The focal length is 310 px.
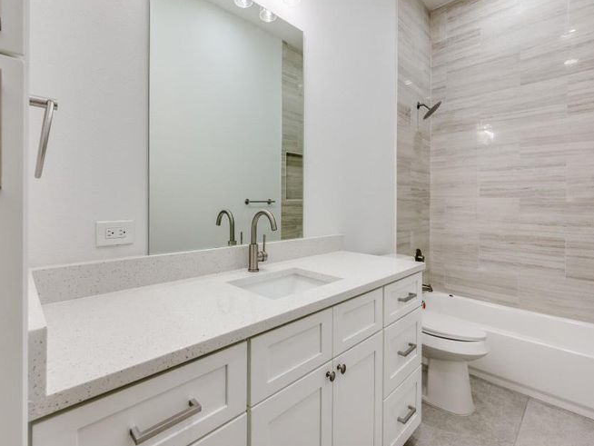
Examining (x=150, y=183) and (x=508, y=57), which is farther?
(x=508, y=57)

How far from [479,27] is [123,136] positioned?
305cm

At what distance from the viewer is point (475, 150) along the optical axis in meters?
2.77

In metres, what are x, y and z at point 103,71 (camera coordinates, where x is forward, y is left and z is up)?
(0.96, 0.64, 0.50)

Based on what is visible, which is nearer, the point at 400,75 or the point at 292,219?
the point at 292,219

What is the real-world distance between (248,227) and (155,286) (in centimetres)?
52

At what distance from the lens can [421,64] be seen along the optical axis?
2.85m

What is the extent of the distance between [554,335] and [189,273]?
8.58ft

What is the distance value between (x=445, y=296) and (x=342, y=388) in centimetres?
206

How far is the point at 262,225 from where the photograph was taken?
1.53 m

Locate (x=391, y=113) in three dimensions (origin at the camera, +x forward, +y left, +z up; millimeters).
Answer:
(2452, -719, 854)

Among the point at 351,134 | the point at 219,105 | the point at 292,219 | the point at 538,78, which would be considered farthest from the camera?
the point at 538,78

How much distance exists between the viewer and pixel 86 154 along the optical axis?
37.1 inches

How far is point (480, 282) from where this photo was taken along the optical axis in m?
2.79

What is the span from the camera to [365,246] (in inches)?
86.8

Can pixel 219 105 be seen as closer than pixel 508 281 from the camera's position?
Yes

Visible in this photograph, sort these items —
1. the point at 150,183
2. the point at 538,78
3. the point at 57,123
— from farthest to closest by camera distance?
1. the point at 538,78
2. the point at 150,183
3. the point at 57,123

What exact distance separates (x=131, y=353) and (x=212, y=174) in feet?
2.82

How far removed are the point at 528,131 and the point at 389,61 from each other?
1198 millimetres

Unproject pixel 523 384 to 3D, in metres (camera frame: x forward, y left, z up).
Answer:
(2.18, -1.44, -1.03)

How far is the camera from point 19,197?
39cm

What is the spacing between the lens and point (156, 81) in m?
1.09

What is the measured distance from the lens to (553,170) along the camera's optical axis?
2.43 m
